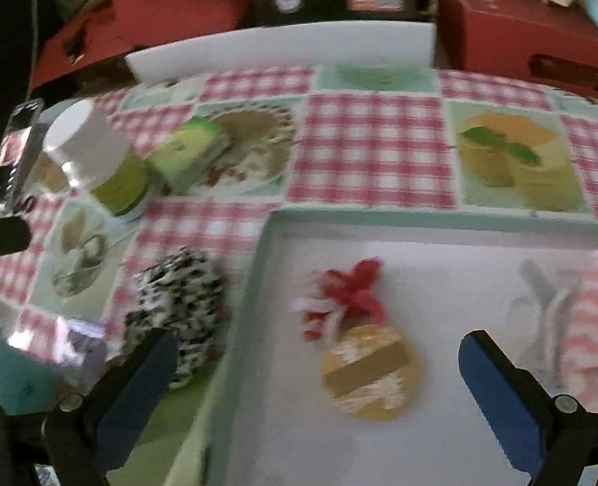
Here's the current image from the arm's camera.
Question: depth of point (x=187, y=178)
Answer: 26.4 centimetres.

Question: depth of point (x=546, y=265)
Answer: 17.8 centimetres.

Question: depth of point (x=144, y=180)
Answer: 25.2 centimetres.

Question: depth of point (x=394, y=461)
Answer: 14.6 centimetres.

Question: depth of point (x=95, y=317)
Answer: 22.4 centimetres.

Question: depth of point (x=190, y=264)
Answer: 20.5 centimetres.

